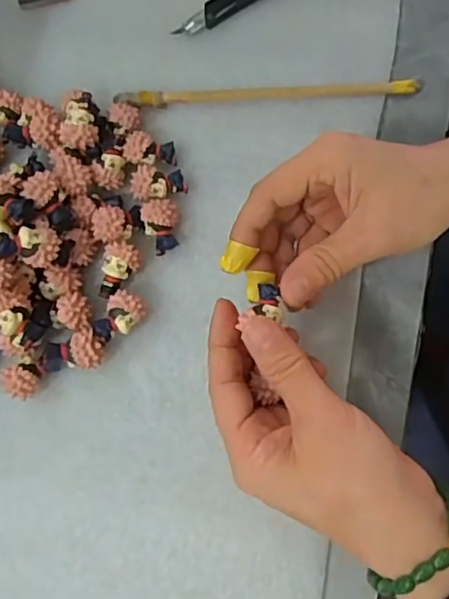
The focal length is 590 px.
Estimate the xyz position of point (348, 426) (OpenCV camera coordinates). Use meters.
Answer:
(0.050, 0.050, 0.244)

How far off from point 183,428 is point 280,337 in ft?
0.31

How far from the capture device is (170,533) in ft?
1.04

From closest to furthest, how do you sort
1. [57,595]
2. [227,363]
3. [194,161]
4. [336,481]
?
[336,481] < [227,363] < [57,595] < [194,161]

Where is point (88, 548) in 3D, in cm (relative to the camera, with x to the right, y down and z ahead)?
(-6.6, 12.2, 31.8)

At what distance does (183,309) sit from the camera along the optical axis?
1.094 feet

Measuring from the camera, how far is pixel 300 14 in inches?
13.81

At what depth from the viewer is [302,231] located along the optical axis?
30.6 centimetres

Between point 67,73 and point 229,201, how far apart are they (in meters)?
0.14

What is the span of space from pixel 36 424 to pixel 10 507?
0.04 metres

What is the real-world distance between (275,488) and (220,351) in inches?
2.48

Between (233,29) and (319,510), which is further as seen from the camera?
(233,29)

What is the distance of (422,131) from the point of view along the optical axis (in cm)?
34.3

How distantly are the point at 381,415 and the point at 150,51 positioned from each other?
0.26 metres

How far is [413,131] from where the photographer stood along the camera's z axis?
1.126 feet

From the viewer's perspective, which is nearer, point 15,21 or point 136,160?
point 136,160

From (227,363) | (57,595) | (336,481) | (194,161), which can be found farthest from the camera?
(194,161)

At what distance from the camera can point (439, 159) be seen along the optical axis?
0.27 meters

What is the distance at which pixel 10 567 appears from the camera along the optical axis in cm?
31.8

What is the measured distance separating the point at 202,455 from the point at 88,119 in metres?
0.19

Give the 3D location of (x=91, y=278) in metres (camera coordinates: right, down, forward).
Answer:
(-0.074, -0.013, 0.340)

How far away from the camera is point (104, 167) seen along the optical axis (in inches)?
13.12

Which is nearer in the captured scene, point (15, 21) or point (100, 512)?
point (100, 512)
